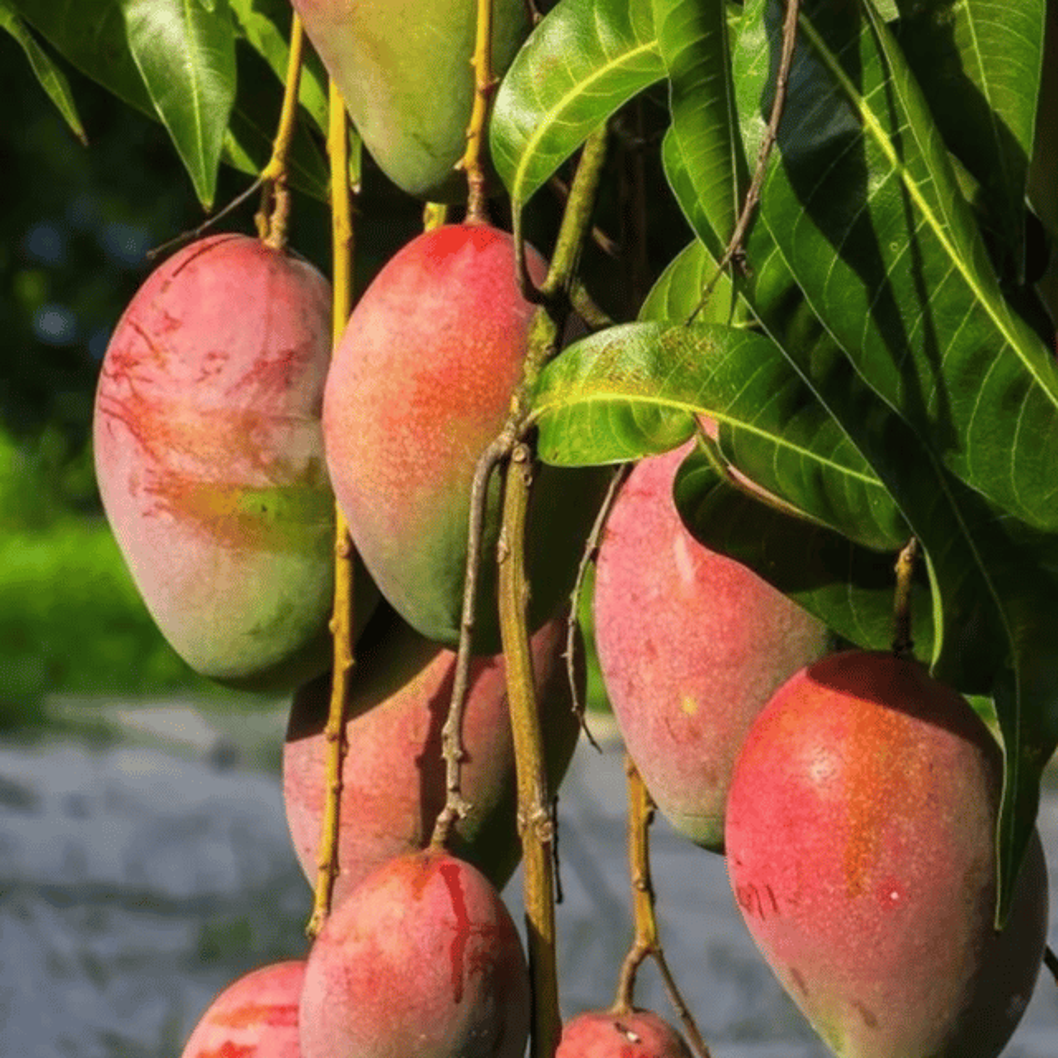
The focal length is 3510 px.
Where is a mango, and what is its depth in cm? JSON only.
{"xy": [223, 460], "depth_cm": 99.8}
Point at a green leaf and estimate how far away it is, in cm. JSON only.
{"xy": [714, 386], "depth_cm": 81.7}
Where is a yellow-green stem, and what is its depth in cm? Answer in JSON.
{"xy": [341, 531], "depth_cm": 97.4}
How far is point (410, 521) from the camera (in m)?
0.917
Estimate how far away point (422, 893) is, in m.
0.848
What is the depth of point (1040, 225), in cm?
88.6
